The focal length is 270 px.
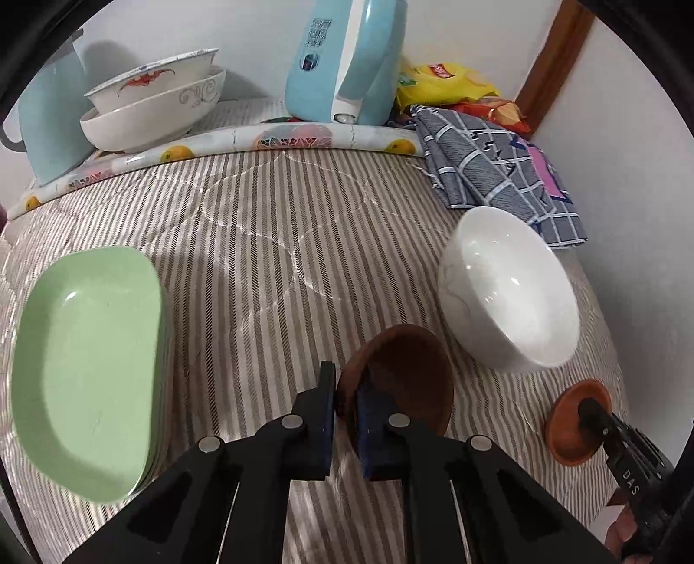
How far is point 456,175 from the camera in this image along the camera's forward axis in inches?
9.32

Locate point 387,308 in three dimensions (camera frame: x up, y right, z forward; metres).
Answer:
(-0.005, 0.030, 0.181)

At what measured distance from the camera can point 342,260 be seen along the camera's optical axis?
0.19 meters

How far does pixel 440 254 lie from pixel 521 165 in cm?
21.6

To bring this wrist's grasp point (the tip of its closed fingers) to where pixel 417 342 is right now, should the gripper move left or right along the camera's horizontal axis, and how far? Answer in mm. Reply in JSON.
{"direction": "right", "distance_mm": 37}

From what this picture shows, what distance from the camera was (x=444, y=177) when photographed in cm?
24.2

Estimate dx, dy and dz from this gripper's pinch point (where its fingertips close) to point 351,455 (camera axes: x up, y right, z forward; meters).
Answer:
(-0.051, 0.005, 0.002)

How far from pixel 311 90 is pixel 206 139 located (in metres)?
0.13

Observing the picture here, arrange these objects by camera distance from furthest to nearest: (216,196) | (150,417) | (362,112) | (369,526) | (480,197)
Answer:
(362,112) > (480,197) > (216,196) > (369,526) > (150,417)

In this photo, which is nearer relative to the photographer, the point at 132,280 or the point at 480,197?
the point at 132,280

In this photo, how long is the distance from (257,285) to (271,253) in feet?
0.09

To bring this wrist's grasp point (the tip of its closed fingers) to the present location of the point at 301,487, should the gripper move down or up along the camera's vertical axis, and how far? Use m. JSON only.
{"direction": "down", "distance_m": 0.066}

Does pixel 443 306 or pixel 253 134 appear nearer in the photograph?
pixel 443 306

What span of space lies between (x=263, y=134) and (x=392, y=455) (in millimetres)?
277

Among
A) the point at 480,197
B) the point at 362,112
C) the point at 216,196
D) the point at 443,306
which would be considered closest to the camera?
the point at 443,306

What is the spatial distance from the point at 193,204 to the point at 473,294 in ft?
0.72

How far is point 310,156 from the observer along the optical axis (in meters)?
0.25

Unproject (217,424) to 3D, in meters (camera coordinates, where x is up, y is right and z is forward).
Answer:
(-0.068, -0.069, 0.125)

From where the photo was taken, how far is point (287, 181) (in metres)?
0.22

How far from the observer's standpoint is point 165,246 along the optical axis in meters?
0.17

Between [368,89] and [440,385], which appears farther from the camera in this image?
[368,89]

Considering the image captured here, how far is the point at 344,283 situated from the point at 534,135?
2.007 feet

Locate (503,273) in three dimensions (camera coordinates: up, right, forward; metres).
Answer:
(0.023, 0.130, 0.187)

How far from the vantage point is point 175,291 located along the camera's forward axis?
15.5cm

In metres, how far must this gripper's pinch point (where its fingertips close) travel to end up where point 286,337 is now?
0.04

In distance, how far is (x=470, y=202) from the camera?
0.25 m

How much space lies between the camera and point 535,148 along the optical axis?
0.29 meters
